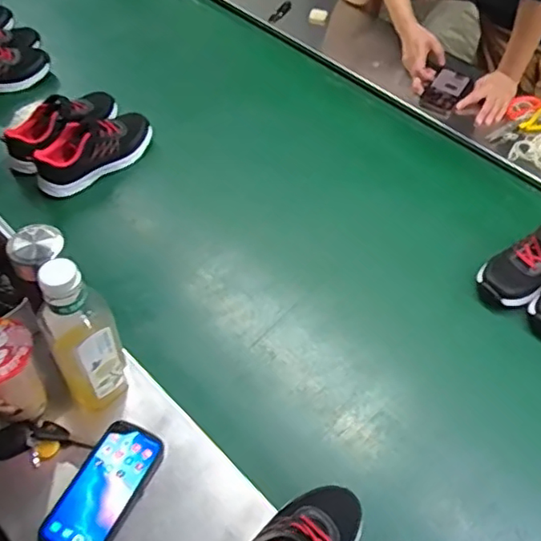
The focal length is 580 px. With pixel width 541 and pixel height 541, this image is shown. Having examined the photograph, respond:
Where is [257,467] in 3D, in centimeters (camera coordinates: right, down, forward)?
(-1.6, 25.8, 76.6)

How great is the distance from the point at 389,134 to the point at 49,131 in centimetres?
66.2

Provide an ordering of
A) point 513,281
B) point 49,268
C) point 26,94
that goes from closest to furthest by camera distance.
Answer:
point 49,268
point 513,281
point 26,94

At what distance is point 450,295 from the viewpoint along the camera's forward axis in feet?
3.06

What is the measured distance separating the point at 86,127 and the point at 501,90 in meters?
0.83

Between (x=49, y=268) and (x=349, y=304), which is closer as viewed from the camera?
(x=49, y=268)

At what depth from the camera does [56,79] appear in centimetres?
125.6

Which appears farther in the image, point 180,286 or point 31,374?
point 180,286

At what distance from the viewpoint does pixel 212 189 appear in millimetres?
1164

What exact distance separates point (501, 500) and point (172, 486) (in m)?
0.41

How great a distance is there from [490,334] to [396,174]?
0.38 meters

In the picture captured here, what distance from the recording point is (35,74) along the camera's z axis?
1.24 m

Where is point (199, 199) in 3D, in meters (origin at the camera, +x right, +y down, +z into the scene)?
(-0.141, -0.140, 1.139)

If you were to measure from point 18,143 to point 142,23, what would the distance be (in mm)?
482

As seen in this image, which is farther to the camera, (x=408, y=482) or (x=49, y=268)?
(x=408, y=482)

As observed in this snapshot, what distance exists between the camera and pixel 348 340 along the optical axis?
88.6 cm

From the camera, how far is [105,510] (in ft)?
2.30

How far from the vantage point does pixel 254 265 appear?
0.99 metres

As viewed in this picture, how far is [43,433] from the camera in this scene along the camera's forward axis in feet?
2.46

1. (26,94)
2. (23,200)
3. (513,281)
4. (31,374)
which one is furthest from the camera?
(26,94)

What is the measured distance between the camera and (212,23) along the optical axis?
1.36m

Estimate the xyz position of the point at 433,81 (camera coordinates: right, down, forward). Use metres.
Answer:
(0.347, -0.404, 1.206)

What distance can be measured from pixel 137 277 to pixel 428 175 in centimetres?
56.8
